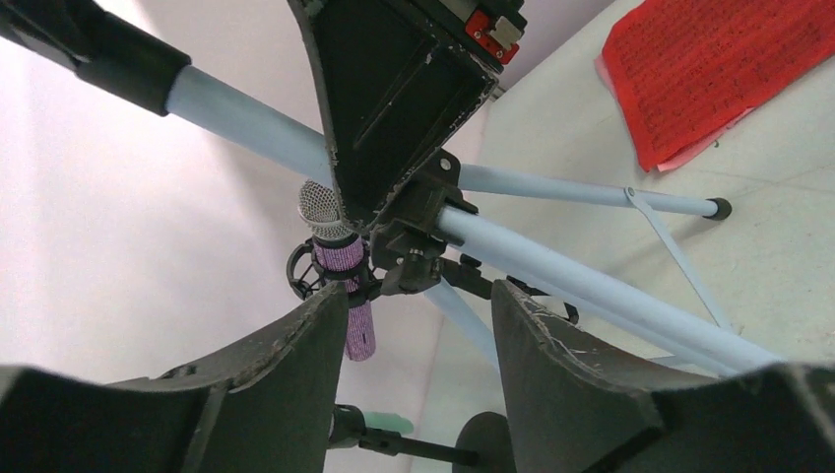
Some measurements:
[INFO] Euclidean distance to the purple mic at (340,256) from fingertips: 21.5 centimeters
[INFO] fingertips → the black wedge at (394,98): 6.6 centimeters
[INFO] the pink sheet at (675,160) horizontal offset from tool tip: 26.8 centimeters to the right
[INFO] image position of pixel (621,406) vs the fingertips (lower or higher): lower
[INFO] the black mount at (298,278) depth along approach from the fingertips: 14.3 centimeters
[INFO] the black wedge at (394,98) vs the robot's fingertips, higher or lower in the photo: higher
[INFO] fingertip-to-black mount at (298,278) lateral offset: 11.2 centimeters to the left
